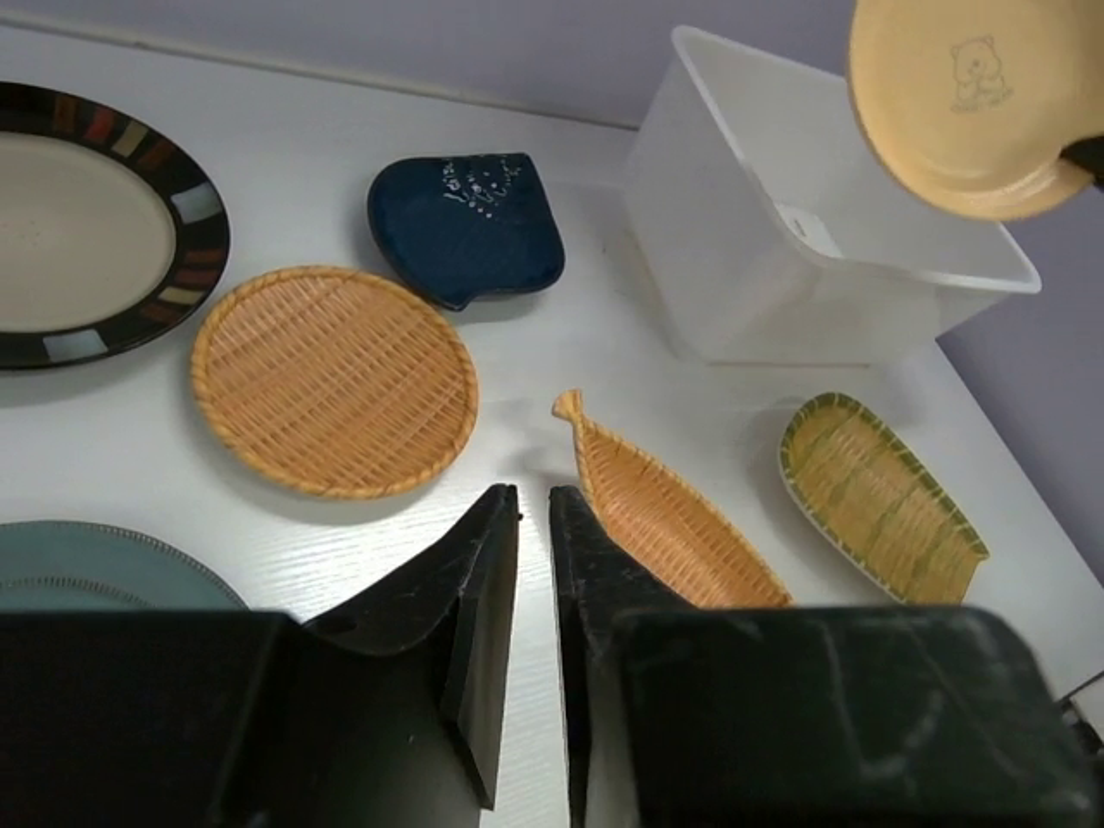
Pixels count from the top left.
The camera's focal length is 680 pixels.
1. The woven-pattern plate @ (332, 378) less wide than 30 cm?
yes
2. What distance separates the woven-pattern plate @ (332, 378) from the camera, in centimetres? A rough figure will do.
44 cm
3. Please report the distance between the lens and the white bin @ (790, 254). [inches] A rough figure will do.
18 in
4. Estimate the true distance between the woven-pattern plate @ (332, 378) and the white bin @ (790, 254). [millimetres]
319 mm
